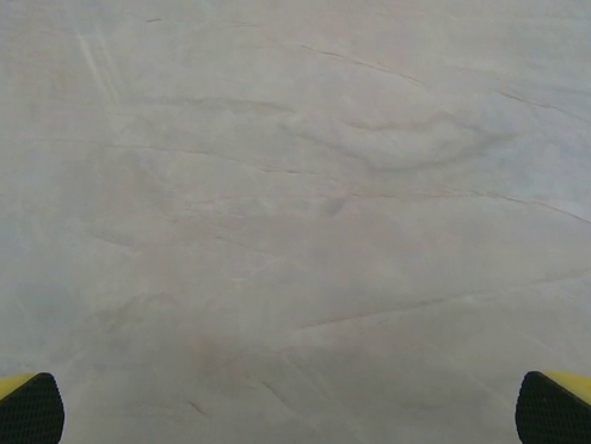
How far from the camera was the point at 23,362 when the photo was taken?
0.151 metres

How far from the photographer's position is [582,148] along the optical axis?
0.194m

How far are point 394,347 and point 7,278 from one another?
0.141 meters

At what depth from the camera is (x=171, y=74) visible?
238 millimetres

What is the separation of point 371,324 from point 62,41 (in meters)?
0.237

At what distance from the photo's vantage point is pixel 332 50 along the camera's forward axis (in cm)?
24.2

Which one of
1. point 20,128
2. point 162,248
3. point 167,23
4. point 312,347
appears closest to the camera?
point 312,347

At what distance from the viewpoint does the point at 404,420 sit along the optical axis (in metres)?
0.136

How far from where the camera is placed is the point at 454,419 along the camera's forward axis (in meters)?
0.136

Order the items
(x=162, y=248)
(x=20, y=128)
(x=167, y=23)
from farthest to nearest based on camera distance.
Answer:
(x=167, y=23)
(x=20, y=128)
(x=162, y=248)

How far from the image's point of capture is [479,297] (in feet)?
0.517

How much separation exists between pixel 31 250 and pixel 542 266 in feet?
0.616

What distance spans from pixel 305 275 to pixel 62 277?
0.292ft

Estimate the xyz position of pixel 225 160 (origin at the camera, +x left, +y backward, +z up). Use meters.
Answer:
(0.030, -0.200, 0.026)

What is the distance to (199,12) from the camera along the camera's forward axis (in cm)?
27.2

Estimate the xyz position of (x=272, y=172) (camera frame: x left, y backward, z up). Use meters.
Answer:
(0.009, -0.195, 0.021)

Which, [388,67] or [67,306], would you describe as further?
[388,67]

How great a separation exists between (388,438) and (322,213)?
0.270 feet

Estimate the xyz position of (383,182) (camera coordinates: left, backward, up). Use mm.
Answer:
(-35, -188, 16)

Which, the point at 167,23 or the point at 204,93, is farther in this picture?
the point at 167,23

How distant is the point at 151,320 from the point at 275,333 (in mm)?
43

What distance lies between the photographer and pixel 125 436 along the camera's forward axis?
0.448ft

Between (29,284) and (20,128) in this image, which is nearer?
(29,284)
